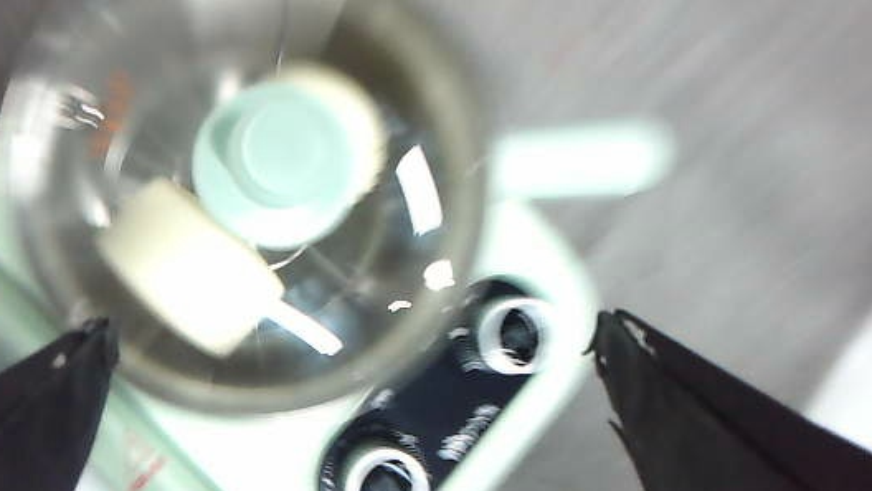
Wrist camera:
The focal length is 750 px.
Shifting the knob at (514, 329) which way, right or left in the camera view, would widen the horizontal gap between it and the lid at (245, 139)? right
Which way, right or left in the camera's view, would the knob at (514, 329) move if kicked on the side turned toward the lid at (245, 139)? right
If a depth map placed the knob at (514, 329) at the distance where the lid at (245, 139) really is, would the mapped distance for the knob at (514, 329) be too high or too low? too low
Using a depth slice that isolates whichever of the knob at (514, 329) and the lid at (245, 139) is nearer, would the slice contain the lid at (245, 139)? yes
